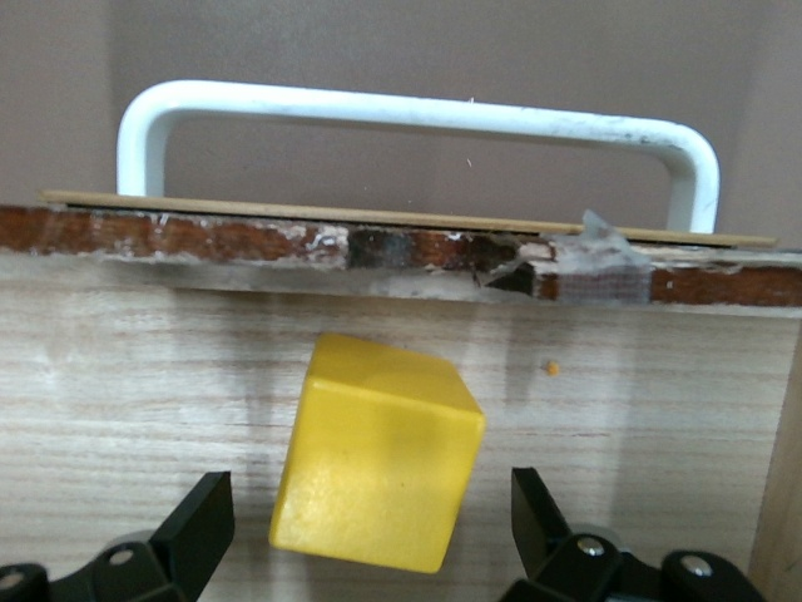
Question: how to center the jaws on the white handle? left or right, up or down, how much
Answer: 51 millimeters to the left and 115 millimeters up.

Question: Work out how far left or right the yellow block is from the claw.
Answer: Probably 7 millimeters to the right.

Question: If I want the jaws centered on the yellow block vertically in the wrist view, how far up or down do I go?
Answer: I'd say 30 millimeters up.

Question: What's the camera depth reading for the yellow block?
Answer: 126 millimeters from the camera.

Question: In this picture, how far from the camera is the white handle?
Answer: Depth: 123 millimeters.

